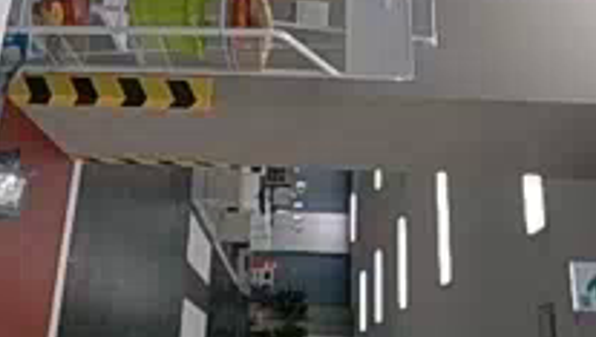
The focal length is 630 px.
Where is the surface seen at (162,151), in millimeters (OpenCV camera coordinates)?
(-637, -81, 2878)

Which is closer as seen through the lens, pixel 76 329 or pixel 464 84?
pixel 464 84

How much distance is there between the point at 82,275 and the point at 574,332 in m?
2.768

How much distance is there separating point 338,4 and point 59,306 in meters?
1.938

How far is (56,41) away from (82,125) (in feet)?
2.982

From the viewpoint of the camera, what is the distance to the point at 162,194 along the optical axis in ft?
17.467

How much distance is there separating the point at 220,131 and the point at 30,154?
2.890ft

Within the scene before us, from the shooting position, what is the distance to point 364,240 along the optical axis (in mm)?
10548

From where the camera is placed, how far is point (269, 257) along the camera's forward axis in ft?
38.361

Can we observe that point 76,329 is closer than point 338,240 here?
Yes

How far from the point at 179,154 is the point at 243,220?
5838 millimetres

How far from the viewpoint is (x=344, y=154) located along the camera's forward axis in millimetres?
2853

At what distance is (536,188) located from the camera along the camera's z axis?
4304mm

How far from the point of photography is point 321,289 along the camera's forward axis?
11.617m

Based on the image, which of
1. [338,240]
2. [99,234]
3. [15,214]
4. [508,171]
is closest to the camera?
[15,214]

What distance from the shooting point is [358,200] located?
10676 mm

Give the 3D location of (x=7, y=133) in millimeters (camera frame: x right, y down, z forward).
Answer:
(-1184, -140, 2423)

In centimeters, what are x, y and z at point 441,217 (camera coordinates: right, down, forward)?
(146.4, 50.6, 669.0)

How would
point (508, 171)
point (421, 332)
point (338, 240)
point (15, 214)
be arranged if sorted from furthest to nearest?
point (338, 240)
point (421, 332)
point (508, 171)
point (15, 214)

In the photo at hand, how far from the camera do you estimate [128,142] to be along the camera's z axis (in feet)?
9.135

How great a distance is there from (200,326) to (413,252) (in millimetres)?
2760

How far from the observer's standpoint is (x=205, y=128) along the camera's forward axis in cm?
261.6

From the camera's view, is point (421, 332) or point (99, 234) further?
point (421, 332)
